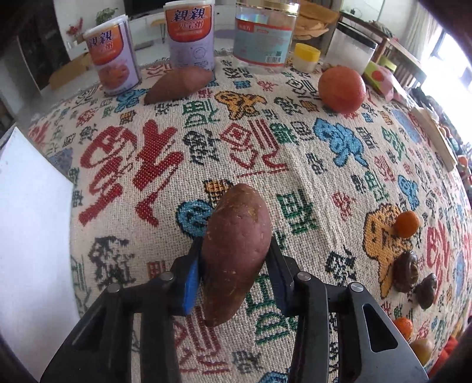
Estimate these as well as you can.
Measure the width of the reddish-brown sweet potato located at <236, 239> from the image.
3.3 cm
